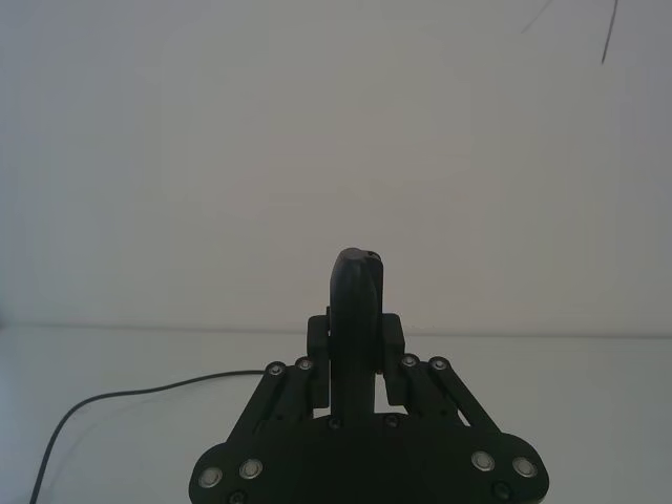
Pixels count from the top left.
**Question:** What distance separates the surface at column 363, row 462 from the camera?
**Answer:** Roughly 11 centimeters from the viewpoint.

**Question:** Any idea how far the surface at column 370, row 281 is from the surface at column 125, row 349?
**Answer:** About 55 centimeters apart.

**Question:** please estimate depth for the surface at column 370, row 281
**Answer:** 16 centimeters, roughly.

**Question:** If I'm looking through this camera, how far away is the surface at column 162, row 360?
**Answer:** The camera is 57 centimeters from the surface at column 162, row 360.

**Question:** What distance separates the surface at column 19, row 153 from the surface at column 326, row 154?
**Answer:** approx 45 centimeters

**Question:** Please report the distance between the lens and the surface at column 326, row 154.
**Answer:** It's about 57 centimeters away.

